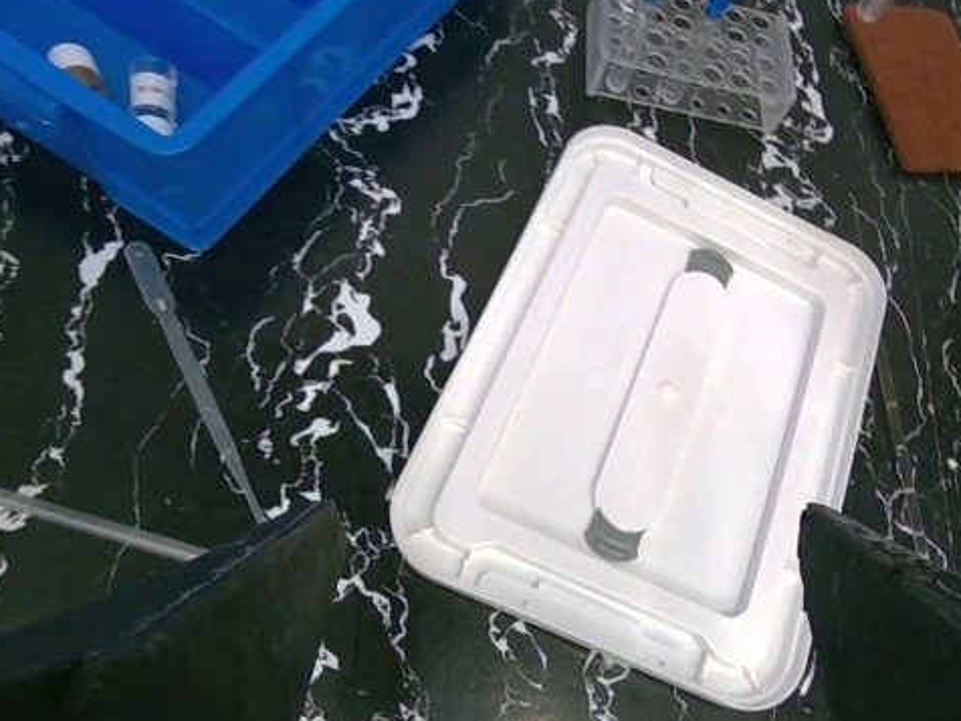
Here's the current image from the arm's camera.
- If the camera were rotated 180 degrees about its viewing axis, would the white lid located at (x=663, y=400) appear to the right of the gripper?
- no
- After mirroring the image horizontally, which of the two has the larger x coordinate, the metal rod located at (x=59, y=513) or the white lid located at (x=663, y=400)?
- the metal rod
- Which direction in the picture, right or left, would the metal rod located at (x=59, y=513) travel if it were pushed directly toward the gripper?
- right
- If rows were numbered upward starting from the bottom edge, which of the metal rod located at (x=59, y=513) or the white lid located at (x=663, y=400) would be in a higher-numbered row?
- the white lid
